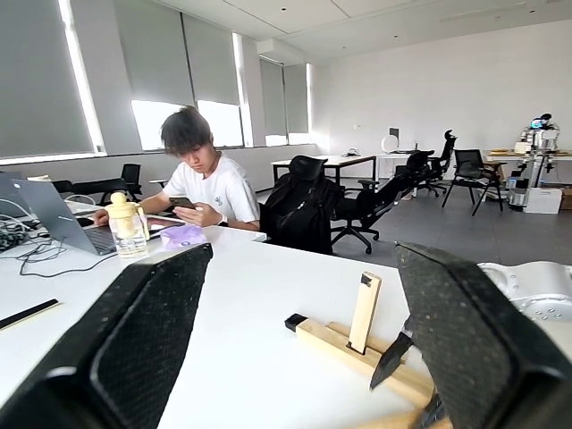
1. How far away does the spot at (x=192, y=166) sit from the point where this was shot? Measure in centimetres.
111.4cm from the camera.
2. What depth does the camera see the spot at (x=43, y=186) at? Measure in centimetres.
Close to 74.2cm.
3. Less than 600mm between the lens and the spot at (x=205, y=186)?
Nope.
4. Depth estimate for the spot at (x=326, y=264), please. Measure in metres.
That's 0.673m.
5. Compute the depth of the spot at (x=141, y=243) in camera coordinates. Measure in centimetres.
Somewhere near 78.2cm.
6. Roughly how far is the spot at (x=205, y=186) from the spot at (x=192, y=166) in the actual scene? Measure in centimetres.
I get 10.9cm.
